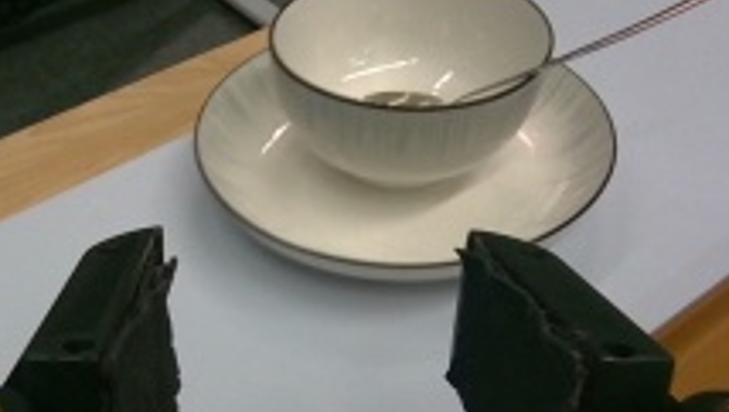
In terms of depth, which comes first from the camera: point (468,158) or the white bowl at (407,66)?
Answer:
Point (468,158).
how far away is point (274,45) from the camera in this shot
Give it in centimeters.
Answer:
31.1 cm.
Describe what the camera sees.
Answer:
A pale bowl with a metal utensil in it sits on a matching saucer, both edged with a dark rim. They rest on a white surface with wood showing at its edges. Two dark gripper jaws reach in from the bottom of the view.
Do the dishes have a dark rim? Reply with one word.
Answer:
Yes
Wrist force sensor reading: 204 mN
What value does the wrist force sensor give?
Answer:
204 mN
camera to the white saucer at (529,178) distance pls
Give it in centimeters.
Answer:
34.4 cm.
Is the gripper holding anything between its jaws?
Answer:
No, there is nothing held between the jaws.
